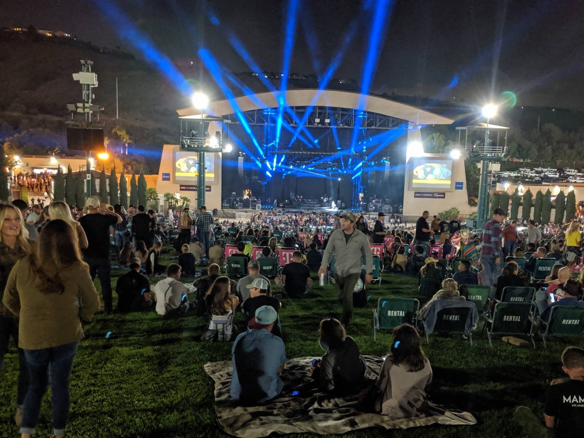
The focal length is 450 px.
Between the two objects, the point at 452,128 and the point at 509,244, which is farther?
the point at 452,128

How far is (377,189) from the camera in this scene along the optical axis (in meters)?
33.4

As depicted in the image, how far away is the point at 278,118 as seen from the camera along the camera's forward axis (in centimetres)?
2887

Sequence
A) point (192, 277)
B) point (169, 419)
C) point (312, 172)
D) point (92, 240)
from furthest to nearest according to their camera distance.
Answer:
point (312, 172)
point (192, 277)
point (92, 240)
point (169, 419)

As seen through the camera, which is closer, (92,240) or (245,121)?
(92,240)

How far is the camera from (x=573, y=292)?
6.35m

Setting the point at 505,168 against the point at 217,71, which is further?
the point at 505,168

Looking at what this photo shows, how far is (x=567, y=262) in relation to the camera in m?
10.1

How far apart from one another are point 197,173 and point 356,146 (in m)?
13.2

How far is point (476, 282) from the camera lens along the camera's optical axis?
8.00 m

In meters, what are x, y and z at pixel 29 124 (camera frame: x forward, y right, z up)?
(61.20, -34.90, 12.70)

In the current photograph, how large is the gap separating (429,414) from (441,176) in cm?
2517

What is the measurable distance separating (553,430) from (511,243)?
9119 mm

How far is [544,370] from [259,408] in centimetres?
335

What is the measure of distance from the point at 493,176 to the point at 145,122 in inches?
1878

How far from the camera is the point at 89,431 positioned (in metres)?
3.63

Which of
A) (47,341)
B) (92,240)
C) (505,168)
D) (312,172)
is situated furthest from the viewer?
(505,168)

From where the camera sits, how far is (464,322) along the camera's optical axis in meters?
5.84

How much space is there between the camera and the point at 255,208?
32752mm

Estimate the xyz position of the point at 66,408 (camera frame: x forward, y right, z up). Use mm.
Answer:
(3259, -1605, -1348)

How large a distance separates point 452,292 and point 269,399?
2945 millimetres

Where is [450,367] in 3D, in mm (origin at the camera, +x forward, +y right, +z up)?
(5126, 1845, -1715)

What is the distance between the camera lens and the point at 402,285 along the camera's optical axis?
9968mm
